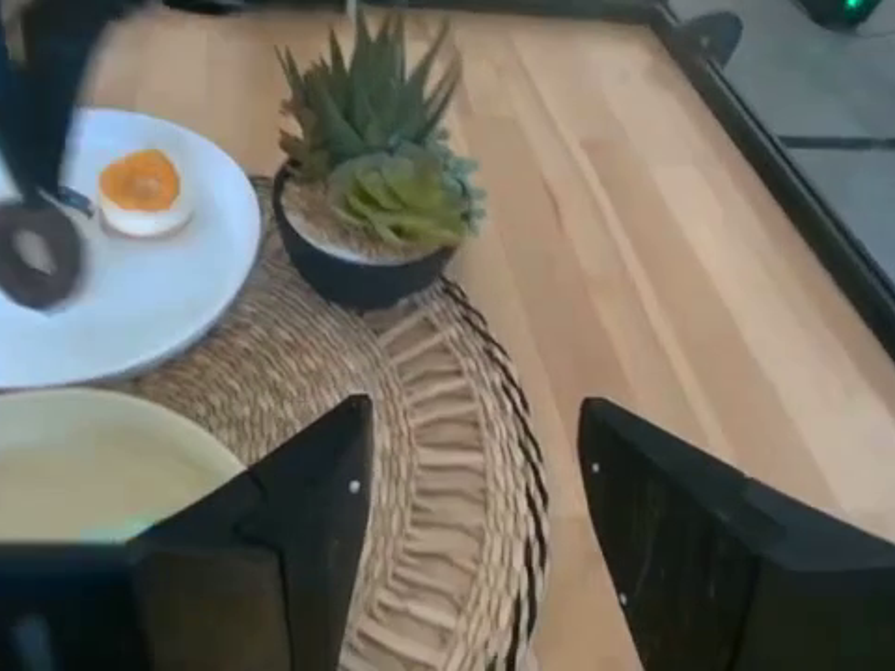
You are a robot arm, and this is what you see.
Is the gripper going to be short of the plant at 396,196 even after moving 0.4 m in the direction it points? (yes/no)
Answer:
no
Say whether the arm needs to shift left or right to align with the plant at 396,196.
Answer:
left
